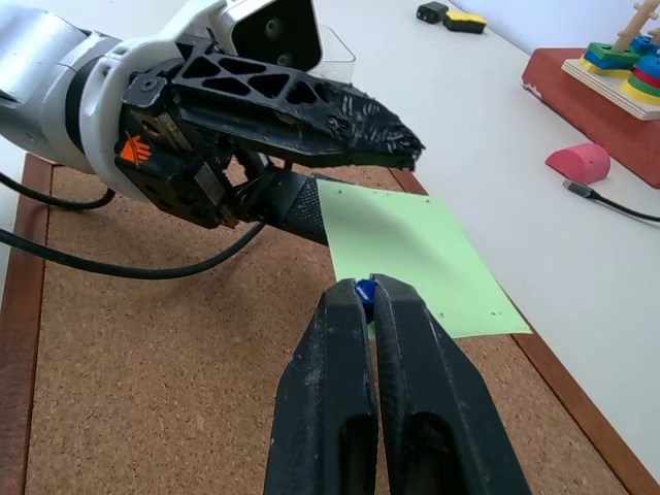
The camera's distance to the green note located at <413, 259> comes out to 5.7 inches.
The straight-line distance between the surface at <153, 104> and the green note located at <413, 259> is 4.0 inches.
The surface at <253, 67> lies at roughly 5.2 inches from the camera.
Measured from the camera, the surface at <342, 371> is 2.5 inches away.
The distance from the camera to the surface at <113, 188> is 6.8 inches.
The vector from the surface at <253, 67> to the surface at <534, 354> has a length of 8.8 inches.
The distance from the camera to the surface at <534, 354> is 9.6 inches.
Measured from the camera, the surface at <401, 356> is 2.6 inches away.
